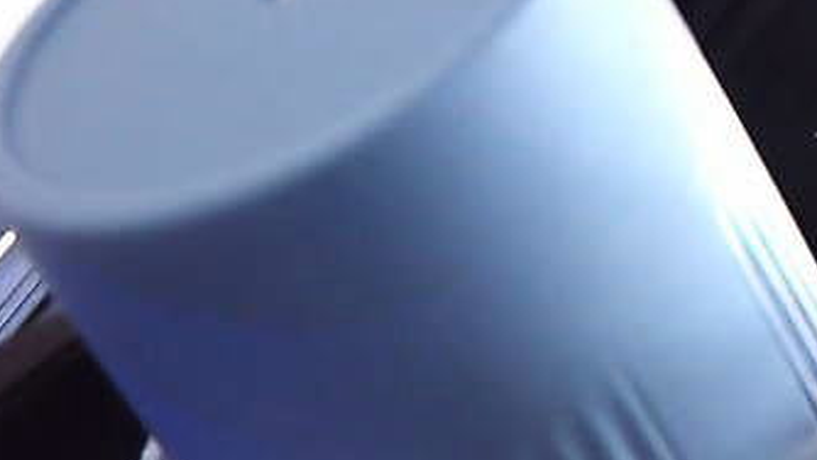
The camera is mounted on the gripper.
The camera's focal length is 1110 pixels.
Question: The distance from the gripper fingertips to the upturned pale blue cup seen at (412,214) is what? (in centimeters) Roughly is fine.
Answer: approx 5 cm

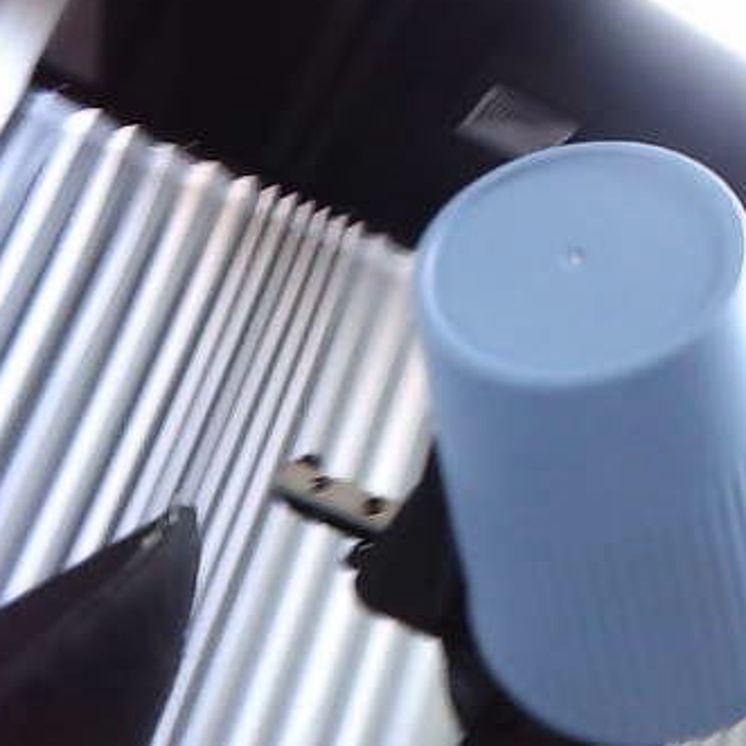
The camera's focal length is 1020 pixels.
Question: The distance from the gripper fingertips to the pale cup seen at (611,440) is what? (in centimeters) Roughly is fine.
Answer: approx 3 cm

